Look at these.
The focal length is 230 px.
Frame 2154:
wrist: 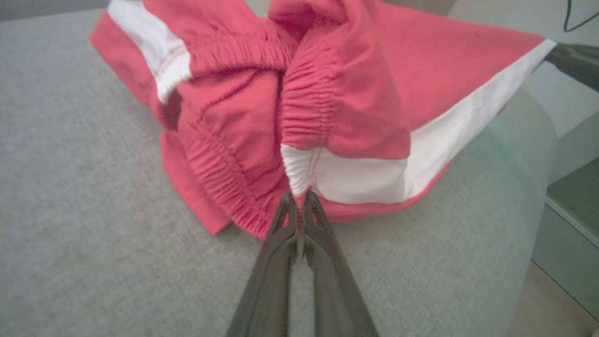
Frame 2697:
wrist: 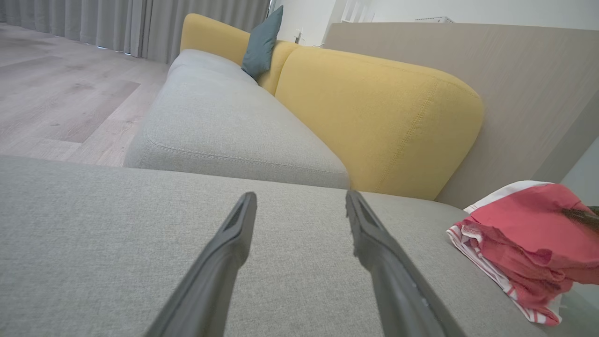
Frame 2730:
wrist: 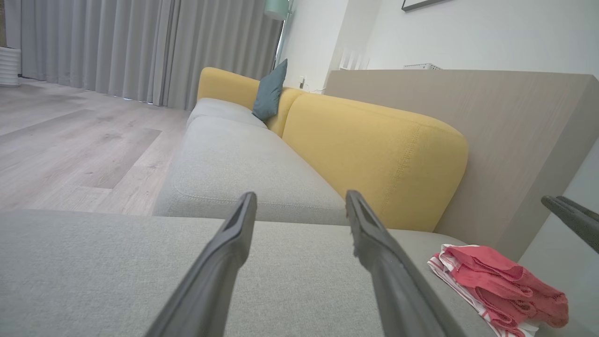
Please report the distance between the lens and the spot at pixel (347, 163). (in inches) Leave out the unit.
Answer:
34.7
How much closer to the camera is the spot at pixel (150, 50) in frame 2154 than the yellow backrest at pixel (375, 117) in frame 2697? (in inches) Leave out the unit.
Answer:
22.9
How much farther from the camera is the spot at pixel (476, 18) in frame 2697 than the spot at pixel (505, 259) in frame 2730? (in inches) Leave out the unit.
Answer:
22.3
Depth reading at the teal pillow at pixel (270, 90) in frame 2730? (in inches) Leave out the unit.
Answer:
71.6
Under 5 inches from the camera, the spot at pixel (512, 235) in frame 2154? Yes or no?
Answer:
No
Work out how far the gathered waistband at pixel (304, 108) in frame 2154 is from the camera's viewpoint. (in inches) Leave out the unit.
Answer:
3.7
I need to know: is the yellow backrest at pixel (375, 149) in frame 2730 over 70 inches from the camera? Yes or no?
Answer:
No
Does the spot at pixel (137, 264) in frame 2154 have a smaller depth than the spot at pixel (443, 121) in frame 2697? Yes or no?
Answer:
Yes
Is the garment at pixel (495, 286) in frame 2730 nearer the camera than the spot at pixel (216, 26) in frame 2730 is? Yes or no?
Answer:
Yes
